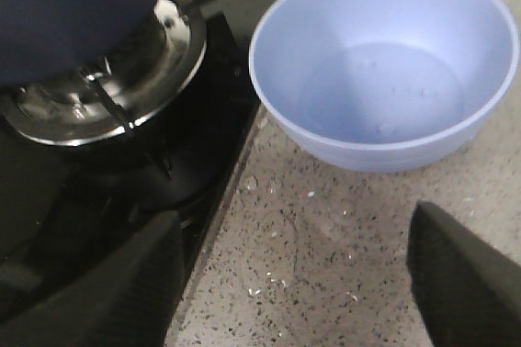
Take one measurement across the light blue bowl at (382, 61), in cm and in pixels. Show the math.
Real span ≈ 14.0 cm
Edge pixels: (249, 65), (516, 65)
Span in pixels = 516 - 249 = 267 px
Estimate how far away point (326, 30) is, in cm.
31.4
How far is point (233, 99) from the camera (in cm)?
33.7
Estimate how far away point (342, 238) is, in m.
0.26
